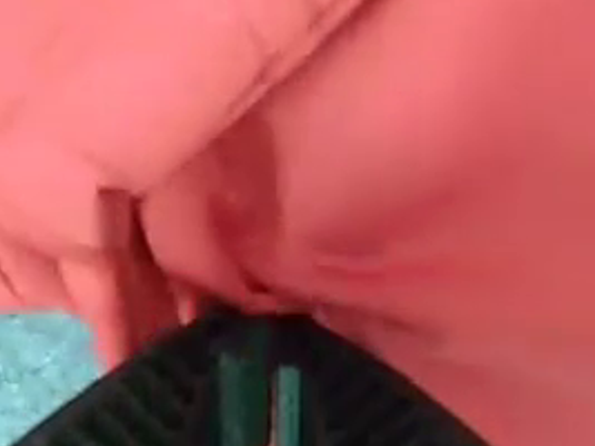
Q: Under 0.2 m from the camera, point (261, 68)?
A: Yes
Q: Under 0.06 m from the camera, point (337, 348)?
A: No
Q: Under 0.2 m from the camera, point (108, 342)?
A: Yes
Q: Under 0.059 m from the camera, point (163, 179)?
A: No
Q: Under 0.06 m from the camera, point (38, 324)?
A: No
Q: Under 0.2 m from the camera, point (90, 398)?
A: Yes
